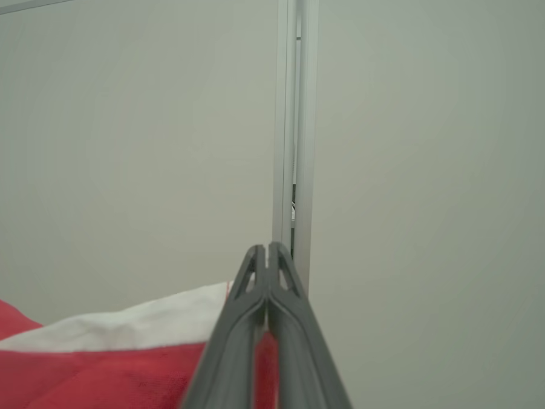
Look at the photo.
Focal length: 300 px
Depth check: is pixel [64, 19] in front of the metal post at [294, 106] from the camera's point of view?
no
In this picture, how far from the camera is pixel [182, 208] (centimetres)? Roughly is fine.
62 cm
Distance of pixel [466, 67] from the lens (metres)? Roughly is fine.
0.51 m
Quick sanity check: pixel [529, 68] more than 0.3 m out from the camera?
yes
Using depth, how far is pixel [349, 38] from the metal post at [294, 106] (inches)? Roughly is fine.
6 in
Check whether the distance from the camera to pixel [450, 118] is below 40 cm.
no
